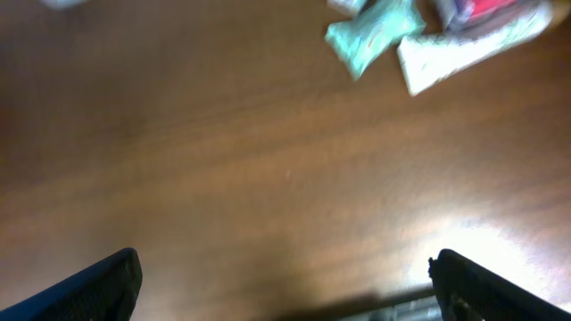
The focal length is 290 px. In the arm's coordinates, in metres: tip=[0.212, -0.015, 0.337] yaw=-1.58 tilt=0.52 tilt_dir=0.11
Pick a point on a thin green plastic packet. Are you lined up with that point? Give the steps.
Thin green plastic packet: pixel (361, 37)
Where the gripper would land: (299, 202)
Gap right in the image ≈ 0.092 m
Gap up in the image ≈ 0.242 m
Image right, in the arm's axes = (cos(yaw), sin(yaw)) = (cos(-1.58), sin(-1.58)) = (-0.009, -1.000)
Image up, in the arm's axes = (-sin(yaw), cos(yaw)) = (1.000, -0.009)
Move = gap right × image right + gap up × image up = 0.092 × (-0.009, -1.000) + 0.242 × (1.000, -0.009) = (0.241, -0.094) m
Target = tip + move = (0.212, -0.015) + (0.241, -0.094) = (0.453, -0.109) m
Length of the move = √(0.241² + (-0.094)²) = 0.259 m
Lined up (within 0.02 m)? 0.259 ≥ 0.02, so no
